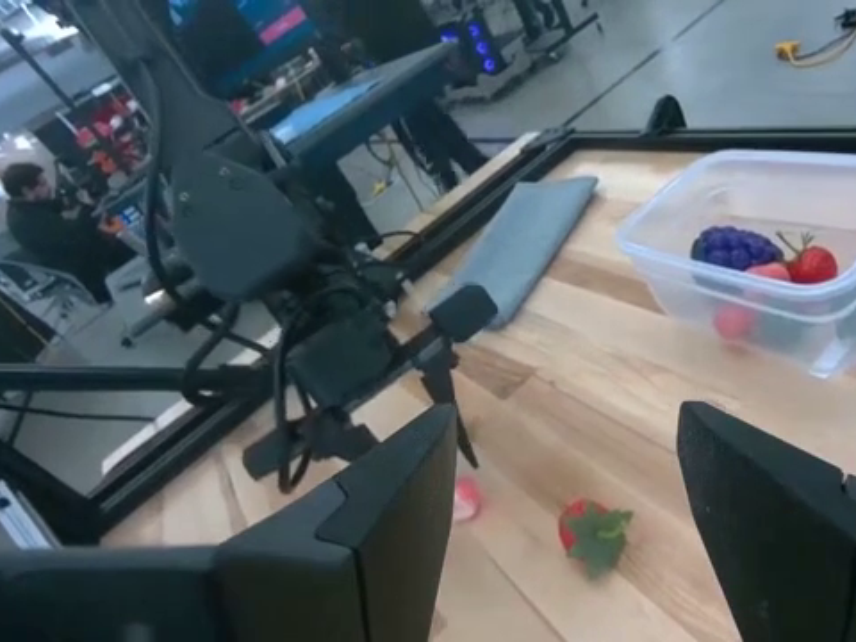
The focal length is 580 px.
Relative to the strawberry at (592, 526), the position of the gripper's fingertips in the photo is higher.
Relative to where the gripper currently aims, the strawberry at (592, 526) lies 1.3 inches right and 6.3 inches down.
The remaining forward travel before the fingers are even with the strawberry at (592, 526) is 6.4 inches.
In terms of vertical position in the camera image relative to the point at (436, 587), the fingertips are further up.
